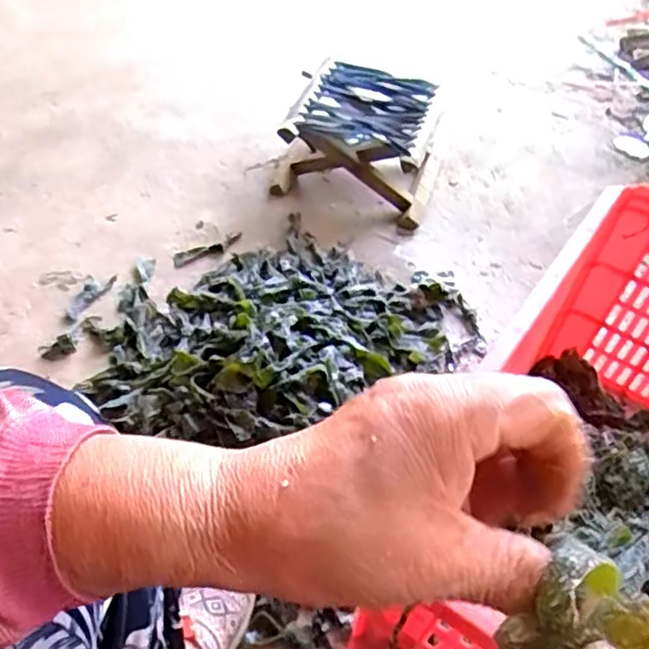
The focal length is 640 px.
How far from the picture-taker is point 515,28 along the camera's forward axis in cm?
155.6

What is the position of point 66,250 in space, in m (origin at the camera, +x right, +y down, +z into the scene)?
(-0.382, -0.109, 0.950)

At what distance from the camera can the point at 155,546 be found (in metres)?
0.181

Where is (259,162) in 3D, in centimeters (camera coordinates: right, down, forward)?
(-12.2, -30.1, 119.6)

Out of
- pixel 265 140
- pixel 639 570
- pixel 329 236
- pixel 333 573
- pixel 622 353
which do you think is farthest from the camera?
pixel 265 140

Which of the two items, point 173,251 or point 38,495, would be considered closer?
point 38,495

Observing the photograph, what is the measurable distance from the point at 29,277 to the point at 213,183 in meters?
0.331

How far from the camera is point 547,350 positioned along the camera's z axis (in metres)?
0.870

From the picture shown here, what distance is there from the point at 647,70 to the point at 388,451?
1.692 m

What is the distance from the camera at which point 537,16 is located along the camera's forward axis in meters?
1.627

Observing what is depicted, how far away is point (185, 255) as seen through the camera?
962 millimetres

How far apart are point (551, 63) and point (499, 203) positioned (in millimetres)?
576

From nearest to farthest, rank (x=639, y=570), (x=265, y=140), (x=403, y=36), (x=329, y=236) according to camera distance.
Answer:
(x=639, y=570)
(x=329, y=236)
(x=265, y=140)
(x=403, y=36)

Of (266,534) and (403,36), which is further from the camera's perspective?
(403,36)

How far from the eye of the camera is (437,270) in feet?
3.291

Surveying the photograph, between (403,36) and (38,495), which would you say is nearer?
(38,495)

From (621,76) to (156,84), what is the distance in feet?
3.446

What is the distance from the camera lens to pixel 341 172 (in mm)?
1101

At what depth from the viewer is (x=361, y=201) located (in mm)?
1076

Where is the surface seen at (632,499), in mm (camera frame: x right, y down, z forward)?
(276, 157, 577)

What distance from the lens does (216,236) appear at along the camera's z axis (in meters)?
1.007

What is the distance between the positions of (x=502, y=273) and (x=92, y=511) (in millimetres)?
931

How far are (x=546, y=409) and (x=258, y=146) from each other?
108.6 cm
